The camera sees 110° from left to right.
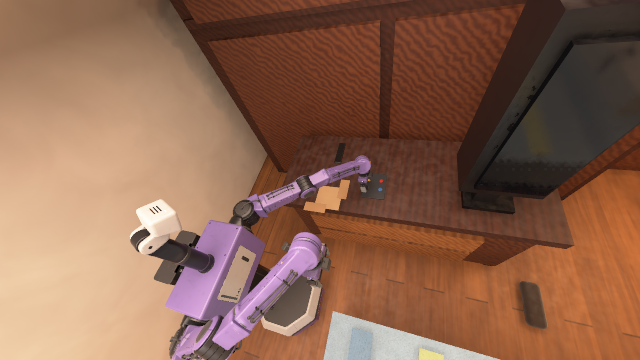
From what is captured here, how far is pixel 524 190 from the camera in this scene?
920 millimetres

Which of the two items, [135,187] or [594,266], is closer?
[135,187]

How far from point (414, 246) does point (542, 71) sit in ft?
4.245

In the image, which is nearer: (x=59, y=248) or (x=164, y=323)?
(x=59, y=248)

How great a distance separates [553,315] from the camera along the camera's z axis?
1.490m

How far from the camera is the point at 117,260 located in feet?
4.491

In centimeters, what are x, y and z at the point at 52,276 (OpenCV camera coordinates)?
(-130.9, 47.2, 110.7)

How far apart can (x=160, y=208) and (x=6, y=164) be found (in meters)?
0.938

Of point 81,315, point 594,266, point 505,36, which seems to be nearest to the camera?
point 505,36

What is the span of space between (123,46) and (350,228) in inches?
69.79

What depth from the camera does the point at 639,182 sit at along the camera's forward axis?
180.2 cm

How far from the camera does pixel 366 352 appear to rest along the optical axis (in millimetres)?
1171

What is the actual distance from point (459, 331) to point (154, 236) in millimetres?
1902

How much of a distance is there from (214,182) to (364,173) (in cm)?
145.2

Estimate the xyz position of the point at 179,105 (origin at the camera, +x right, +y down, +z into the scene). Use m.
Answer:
(-1.024, -0.543, 1.649)

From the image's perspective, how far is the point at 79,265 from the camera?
1.201m

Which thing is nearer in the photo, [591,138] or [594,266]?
[591,138]

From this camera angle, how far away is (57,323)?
3.746ft

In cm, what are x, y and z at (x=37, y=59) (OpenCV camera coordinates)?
(-123.9, -52.9, 99.2)

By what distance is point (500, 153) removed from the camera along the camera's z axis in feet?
2.589

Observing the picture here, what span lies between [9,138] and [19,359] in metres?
0.999

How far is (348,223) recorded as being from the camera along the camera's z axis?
5.110ft

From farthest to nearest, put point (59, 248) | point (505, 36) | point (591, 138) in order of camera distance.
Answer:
point (59, 248), point (505, 36), point (591, 138)
